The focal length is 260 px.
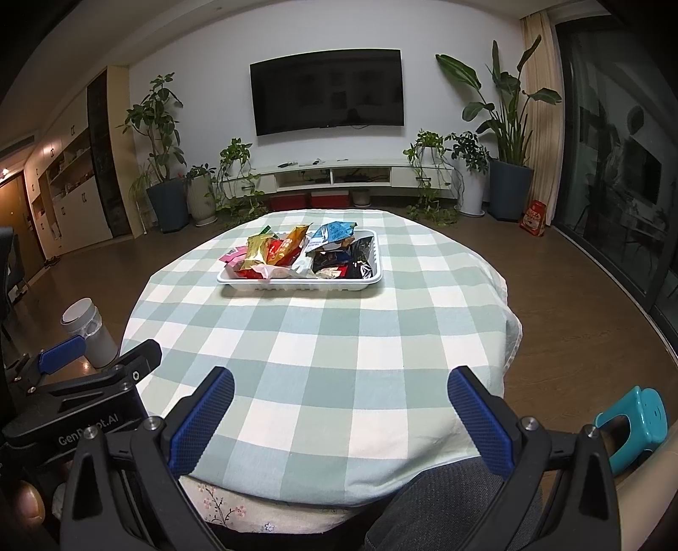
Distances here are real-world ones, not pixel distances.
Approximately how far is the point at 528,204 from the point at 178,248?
328.1cm

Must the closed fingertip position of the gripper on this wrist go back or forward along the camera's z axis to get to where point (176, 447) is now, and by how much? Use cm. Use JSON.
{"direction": "back", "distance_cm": 7.3}

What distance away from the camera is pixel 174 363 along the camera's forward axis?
0.971ft

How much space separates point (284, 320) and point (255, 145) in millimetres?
2376

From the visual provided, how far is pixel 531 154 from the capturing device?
1.715 m

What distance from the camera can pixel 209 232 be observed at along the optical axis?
6.848 feet

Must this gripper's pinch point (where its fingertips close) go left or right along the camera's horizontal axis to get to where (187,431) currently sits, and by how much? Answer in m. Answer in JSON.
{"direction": "left", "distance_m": 0.050}

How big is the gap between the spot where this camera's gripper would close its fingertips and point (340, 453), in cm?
13.1

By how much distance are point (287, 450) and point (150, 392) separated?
201mm

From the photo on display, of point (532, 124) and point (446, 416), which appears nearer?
point (446, 416)

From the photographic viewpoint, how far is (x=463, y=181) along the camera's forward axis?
1.972m

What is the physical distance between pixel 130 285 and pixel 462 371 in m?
2.111

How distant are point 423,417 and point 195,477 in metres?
0.231

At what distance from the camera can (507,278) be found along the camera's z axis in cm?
132.2

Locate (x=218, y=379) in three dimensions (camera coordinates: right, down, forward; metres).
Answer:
(-0.049, 0.035, 0.093)

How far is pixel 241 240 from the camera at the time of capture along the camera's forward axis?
2.021 ft

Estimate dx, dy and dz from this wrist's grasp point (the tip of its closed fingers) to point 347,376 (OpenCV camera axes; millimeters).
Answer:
(8, 55, 150)

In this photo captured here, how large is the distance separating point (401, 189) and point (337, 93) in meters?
1.063

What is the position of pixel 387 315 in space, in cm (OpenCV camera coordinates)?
(6.7, 3.1, 36.0)

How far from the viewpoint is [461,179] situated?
1.970 metres

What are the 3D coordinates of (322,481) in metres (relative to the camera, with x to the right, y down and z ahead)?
(-0.015, 0.160, 0.179)

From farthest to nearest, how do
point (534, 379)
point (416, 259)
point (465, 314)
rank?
point (534, 379)
point (416, 259)
point (465, 314)

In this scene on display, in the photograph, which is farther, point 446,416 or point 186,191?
point 186,191

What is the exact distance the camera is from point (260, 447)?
20.7 cm

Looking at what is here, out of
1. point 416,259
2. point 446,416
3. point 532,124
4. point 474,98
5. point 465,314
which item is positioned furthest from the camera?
point 474,98

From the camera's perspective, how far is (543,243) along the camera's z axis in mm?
1690

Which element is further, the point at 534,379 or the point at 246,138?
the point at 246,138
